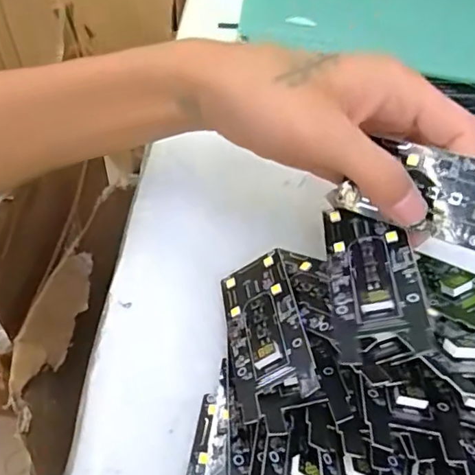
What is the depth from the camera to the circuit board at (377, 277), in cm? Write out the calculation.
Edge pixels: (335, 209), (361, 362)
True size across the view ≈ 7.0 cm
Apparent size = √((361 - 335)² + (362 - 209)²) = 155 px
Focal length ≈ 540 px
Distance = focal length · true size / apparent size = 540 · 7.0 / 155 = 24.4 cm
